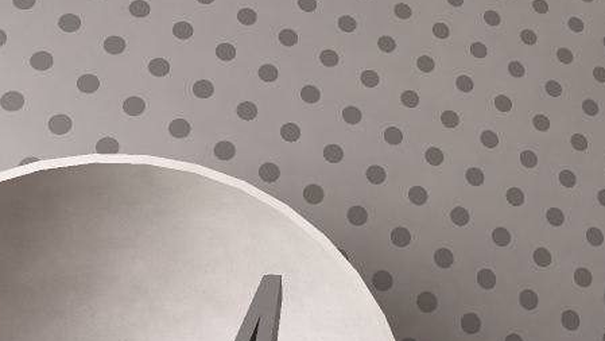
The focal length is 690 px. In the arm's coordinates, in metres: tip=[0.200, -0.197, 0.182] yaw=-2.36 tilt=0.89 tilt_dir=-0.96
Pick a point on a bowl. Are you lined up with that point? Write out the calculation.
Bowl: pixel (143, 329)
Spot straight below the gripper: (352, 332)
Gap right in the picture ≈ -0.074 m
Gap up in the picture ≈ 0.004 m
Picture right, in the arm's axes = (cos(yaw), sin(yaw)) = (cos(-2.36), sin(-2.36)) = (-0.710, -0.704)
Picture up, in the arm's axes = (-sin(yaw), cos(yaw)) = (0.704, -0.710)
Move = gap right × picture right + gap up × picture up = -0.074 × (-0.710, -0.704) + 0.004 × (0.704, -0.710) = (0.055, 0.049) m
New position = tip + move = (0.200, -0.197) + (0.055, 0.049) = (0.255, -0.148) m
Length of the move = √(0.055² + 0.049²) = 0.074 m
Lined up (within 0.02 m)? 0.074 ≥ 0.02, so no
